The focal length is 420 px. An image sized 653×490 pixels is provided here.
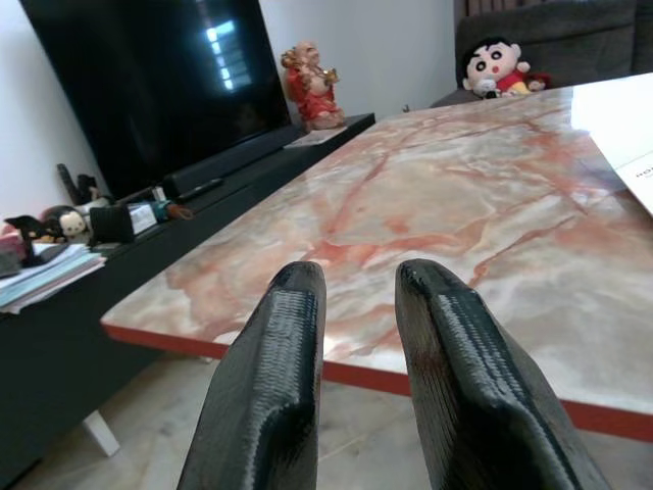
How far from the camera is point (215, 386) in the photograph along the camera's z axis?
63 millimetres

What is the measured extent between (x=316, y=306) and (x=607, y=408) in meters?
0.190

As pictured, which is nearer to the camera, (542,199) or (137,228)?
(542,199)

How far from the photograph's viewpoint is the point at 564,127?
0.605m

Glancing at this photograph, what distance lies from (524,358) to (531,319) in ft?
0.714

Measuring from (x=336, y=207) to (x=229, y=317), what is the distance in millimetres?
228

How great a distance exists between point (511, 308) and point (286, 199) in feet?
1.322

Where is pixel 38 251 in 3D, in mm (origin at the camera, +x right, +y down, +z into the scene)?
(-697, 21, 996)

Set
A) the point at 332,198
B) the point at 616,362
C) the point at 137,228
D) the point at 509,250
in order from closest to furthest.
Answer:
the point at 616,362 < the point at 509,250 < the point at 332,198 < the point at 137,228

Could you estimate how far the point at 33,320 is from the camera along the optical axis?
928mm

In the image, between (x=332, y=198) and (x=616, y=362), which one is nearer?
(x=616, y=362)

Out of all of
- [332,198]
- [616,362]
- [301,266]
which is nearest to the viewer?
[301,266]

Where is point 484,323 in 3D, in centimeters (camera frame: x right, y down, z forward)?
(2.6, 1.3, 6.8)

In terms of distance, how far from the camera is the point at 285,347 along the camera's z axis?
63 millimetres

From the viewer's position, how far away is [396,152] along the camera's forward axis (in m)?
0.698

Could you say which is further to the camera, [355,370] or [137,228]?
[137,228]

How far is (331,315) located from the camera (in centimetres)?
31.4

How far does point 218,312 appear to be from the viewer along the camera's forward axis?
1.178 feet

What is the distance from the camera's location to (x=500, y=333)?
0.067 meters

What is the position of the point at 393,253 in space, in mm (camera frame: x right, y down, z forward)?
(59, 10, 376)

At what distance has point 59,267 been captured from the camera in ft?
3.120

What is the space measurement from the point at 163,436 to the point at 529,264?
123.4 cm

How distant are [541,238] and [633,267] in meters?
0.072
